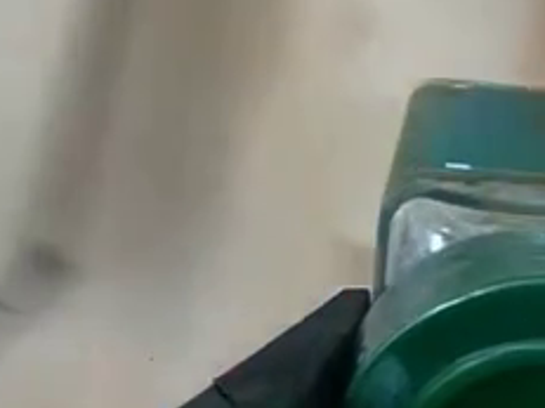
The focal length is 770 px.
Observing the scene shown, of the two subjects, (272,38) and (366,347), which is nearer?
(366,347)

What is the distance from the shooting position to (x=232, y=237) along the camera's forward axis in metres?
0.343

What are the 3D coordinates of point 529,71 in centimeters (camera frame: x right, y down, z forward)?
(11.4, -5.9, 32.6)

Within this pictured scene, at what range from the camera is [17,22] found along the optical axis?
11.57 inches

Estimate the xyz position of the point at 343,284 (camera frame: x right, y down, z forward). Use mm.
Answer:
(32, 36, 342)

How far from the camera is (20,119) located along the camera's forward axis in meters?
0.298

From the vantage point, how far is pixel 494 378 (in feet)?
0.239

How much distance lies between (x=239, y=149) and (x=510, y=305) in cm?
27.1

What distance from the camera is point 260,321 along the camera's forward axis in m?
0.347

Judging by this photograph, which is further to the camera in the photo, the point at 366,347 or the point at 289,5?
the point at 289,5

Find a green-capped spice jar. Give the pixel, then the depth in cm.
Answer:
(541, 357), 7.0 cm

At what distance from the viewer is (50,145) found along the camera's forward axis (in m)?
0.298

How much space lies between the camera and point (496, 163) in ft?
0.346

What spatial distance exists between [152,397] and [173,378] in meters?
0.012

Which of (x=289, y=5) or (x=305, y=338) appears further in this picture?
(x=289, y=5)

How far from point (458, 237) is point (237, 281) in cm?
25.6

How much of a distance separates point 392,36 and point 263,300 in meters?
0.128

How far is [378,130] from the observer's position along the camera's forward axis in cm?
33.3
